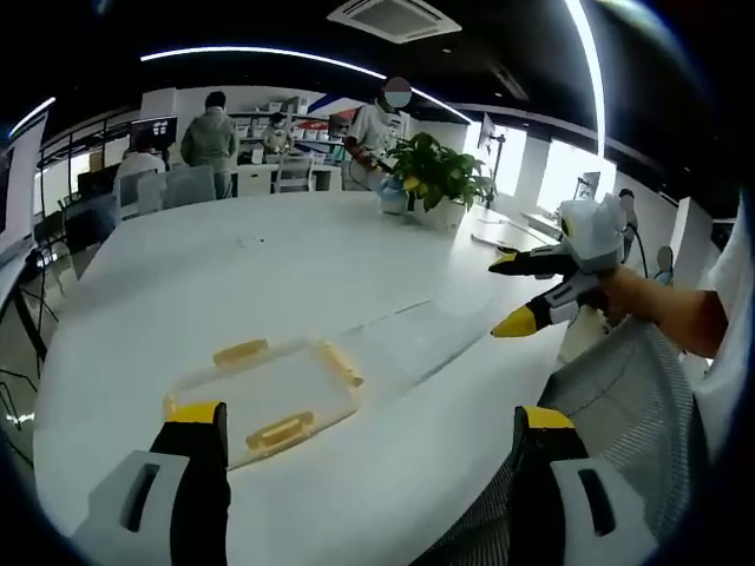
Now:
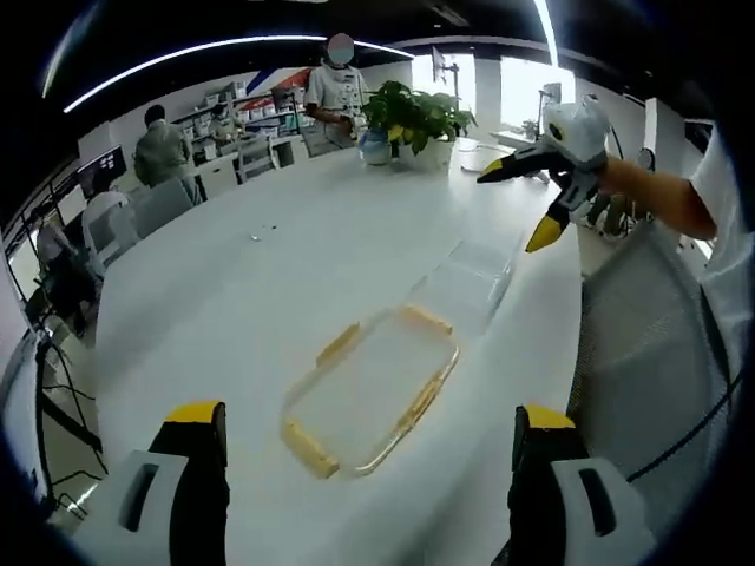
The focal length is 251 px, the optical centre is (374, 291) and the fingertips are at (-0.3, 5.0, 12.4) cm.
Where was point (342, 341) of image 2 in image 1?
[245, 351]
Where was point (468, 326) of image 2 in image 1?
[386, 384]
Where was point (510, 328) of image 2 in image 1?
[428, 403]
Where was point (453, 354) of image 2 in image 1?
[350, 406]
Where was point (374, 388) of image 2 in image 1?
[254, 404]
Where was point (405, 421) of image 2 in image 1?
[255, 444]
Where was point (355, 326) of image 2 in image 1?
[263, 341]
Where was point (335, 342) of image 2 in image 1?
[236, 348]
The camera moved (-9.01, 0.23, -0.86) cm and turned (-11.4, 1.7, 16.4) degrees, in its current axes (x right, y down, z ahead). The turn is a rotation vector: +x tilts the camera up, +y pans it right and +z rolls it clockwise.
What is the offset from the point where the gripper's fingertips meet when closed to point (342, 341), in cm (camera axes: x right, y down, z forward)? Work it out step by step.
Same point in image 1: (245, 351)
Lens distortion: too large to triangulate
Depth ≈ 24.3 cm
Right of the camera ≈ -3.1 cm
Down from the camera ≈ 5.0 cm
From the fingertips = (right, down, depth) − fingertips = (-3.1, 5.0, 24.3) − (-0.3, 5.0, 12.4) = (-2.8, 0.0, 11.9) cm
Would closing now pinch that exact spot? no
